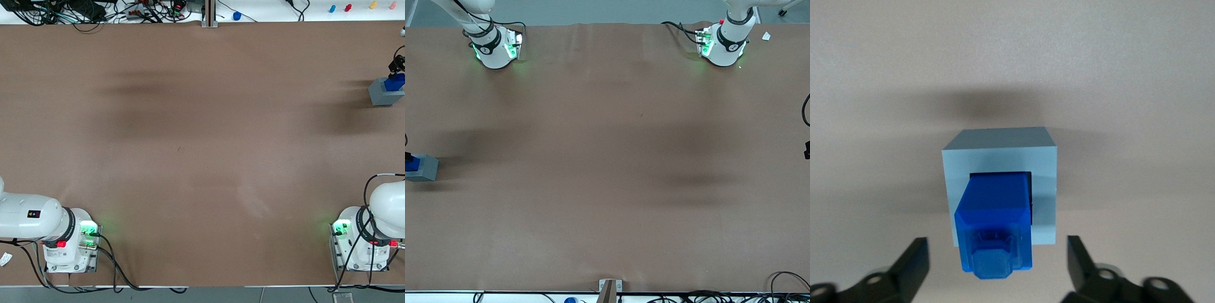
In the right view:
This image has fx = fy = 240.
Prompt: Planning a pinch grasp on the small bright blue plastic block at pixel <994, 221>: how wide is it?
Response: 4 cm

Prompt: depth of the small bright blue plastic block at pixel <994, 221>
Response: 14 cm

